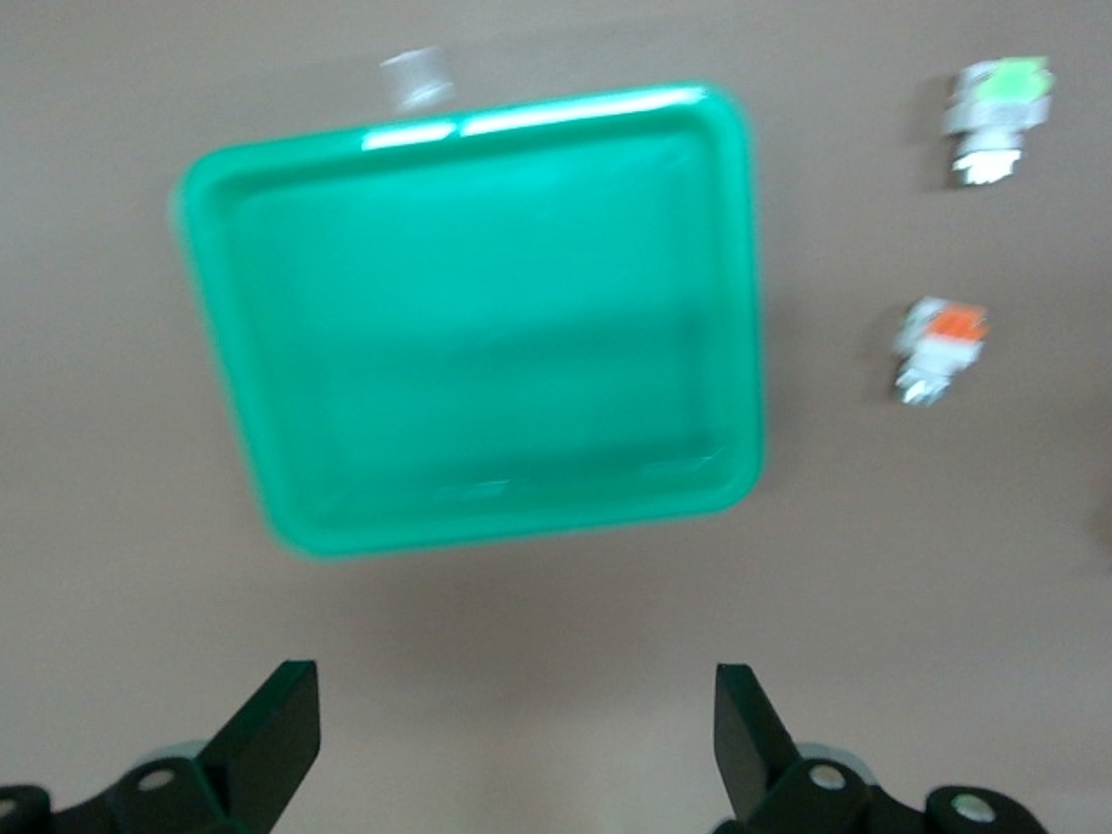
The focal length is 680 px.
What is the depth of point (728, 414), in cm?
43.8
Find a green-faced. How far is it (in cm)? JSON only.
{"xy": [994, 113], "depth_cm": 38.0}
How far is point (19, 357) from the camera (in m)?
0.44
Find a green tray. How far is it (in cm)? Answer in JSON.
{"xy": [739, 313], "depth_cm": 40.7}
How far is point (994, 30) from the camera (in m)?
0.38
